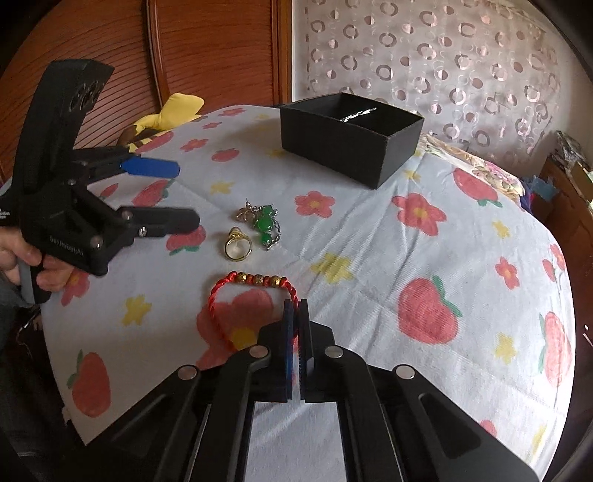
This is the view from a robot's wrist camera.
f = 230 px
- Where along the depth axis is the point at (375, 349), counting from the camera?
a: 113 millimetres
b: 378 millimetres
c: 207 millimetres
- a
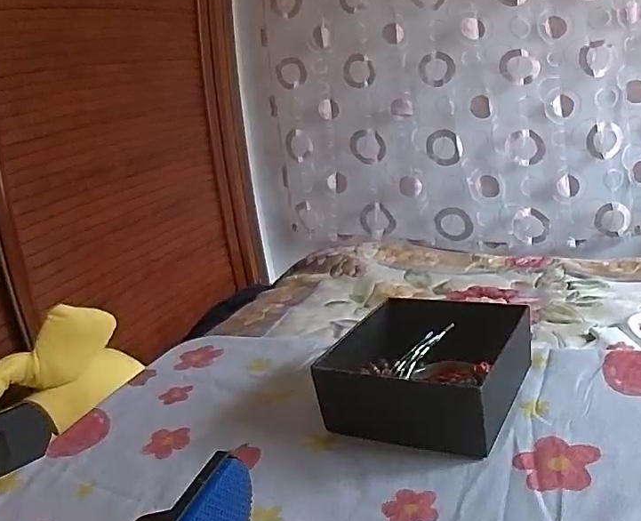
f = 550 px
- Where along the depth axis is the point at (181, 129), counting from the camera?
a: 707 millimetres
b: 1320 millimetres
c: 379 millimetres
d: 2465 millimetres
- b
